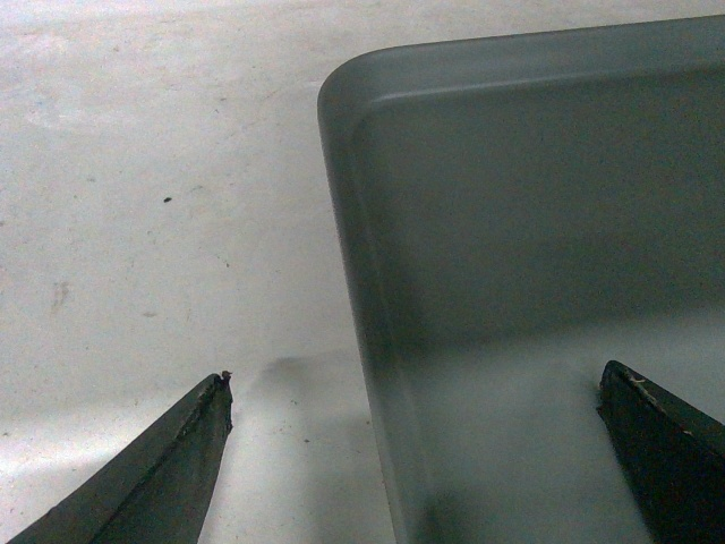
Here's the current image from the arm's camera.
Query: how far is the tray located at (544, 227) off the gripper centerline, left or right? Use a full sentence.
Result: The off-center distance of the tray located at (544, 227) from the gripper centerline is 4.3 centimetres to the right.
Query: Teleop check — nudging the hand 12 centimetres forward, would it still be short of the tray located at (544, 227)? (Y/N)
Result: N
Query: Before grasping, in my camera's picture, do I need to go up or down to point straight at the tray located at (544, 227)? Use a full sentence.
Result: Seen from the hand camera, aiming at the tray located at (544, 227) calls for a shift up.
